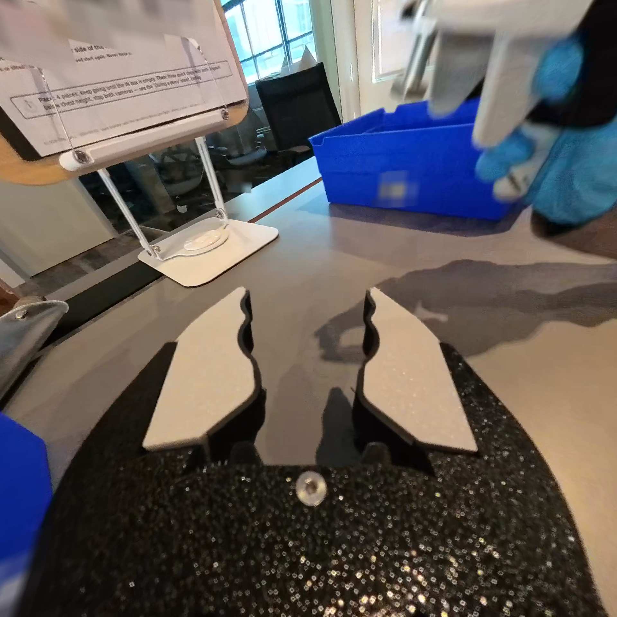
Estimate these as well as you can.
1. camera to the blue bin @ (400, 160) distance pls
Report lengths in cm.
around 32.8 cm
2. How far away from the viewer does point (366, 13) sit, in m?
around 3.216 m
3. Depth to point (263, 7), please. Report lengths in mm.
around 3828 mm
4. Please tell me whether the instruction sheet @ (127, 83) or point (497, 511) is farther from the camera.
the instruction sheet @ (127, 83)
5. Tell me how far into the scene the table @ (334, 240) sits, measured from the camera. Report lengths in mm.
around 355 mm
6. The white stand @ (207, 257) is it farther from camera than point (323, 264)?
yes
